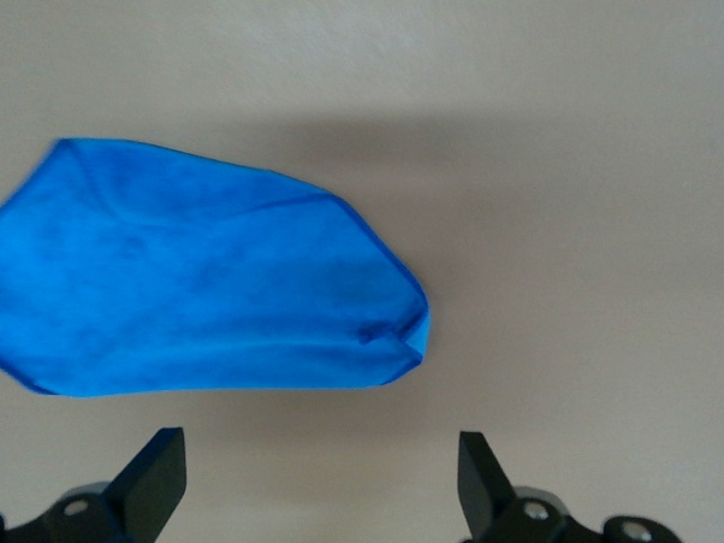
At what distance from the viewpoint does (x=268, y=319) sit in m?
0.358

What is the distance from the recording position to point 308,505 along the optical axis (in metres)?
0.440

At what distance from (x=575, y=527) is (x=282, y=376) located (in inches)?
11.73

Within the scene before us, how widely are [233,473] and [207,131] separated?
30.1cm

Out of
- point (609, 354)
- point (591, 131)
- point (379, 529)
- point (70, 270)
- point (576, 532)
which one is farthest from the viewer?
point (379, 529)

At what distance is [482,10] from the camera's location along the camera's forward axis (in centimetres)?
28.5

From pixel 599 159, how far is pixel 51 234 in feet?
1.282

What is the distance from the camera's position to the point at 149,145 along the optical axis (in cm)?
30.8

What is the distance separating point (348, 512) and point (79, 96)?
412mm

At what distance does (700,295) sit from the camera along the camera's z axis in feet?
1.208

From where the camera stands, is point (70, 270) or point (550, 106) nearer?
point (550, 106)

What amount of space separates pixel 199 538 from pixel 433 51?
1.571 ft

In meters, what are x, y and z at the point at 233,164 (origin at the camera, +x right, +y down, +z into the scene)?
(-0.087, -0.073, 0.315)

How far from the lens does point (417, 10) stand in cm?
28.4

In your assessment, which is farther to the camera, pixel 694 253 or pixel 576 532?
pixel 694 253

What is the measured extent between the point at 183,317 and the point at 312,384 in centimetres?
11.6

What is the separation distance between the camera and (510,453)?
0.425 meters

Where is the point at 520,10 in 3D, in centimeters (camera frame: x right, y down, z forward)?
(9.7, -16.1, 28.6)

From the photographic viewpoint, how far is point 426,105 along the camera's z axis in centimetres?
30.5

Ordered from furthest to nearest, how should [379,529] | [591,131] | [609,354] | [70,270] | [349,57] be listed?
[379,529] → [609,354] → [70,270] → [591,131] → [349,57]

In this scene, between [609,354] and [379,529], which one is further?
[379,529]

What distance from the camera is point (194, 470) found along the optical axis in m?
0.418

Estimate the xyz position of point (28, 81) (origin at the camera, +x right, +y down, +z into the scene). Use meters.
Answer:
(-0.212, -0.121, 0.290)
